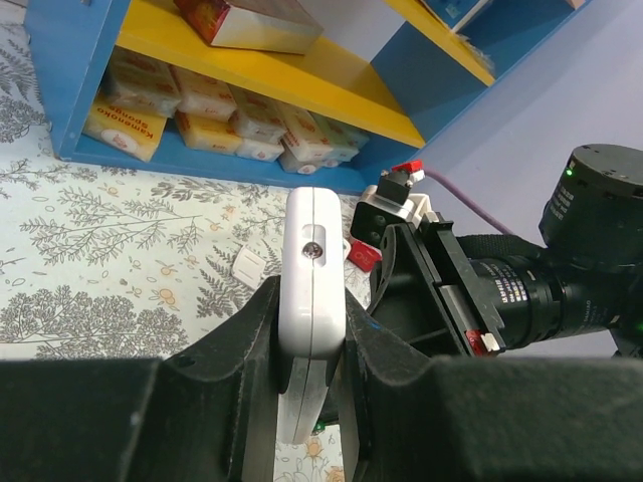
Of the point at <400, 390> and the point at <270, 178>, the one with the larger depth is the point at <270, 178>.
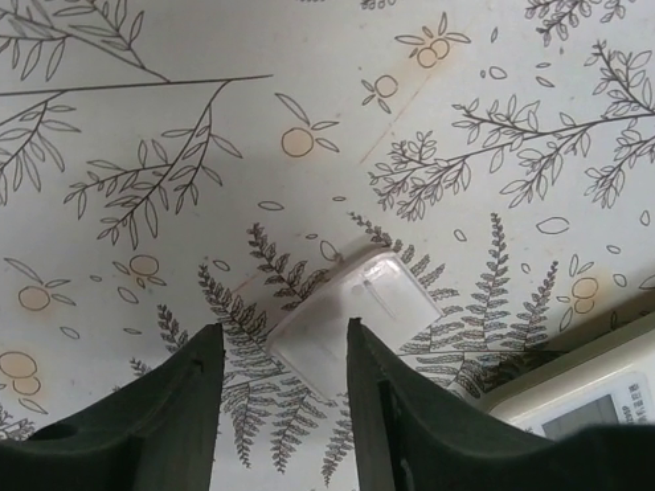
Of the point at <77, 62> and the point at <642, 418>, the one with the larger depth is the point at <642, 418>.
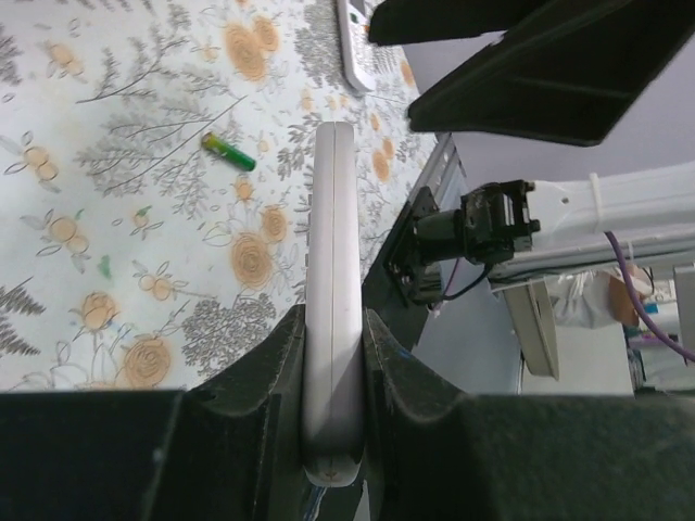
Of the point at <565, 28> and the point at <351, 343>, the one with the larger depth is the point at <565, 28>.
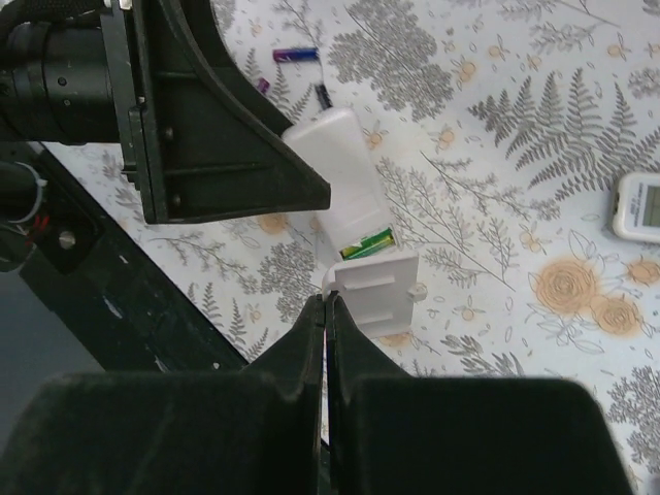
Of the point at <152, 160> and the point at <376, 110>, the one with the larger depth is the point at <376, 110>.
